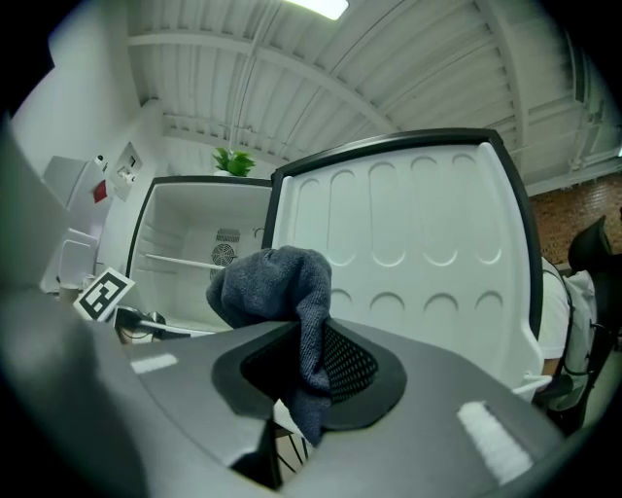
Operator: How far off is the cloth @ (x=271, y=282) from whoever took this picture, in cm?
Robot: 9.9 centimetres.
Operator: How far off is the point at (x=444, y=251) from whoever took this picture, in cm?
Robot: 13.3 centimetres.
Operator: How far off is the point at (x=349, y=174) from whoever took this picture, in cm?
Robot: 21.4 centimetres.
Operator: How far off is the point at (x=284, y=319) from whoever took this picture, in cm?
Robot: 10.0 centimetres.
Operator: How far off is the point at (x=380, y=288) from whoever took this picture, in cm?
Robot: 16.0 centimetres.
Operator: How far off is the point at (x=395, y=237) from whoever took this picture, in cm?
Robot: 16.5 centimetres.
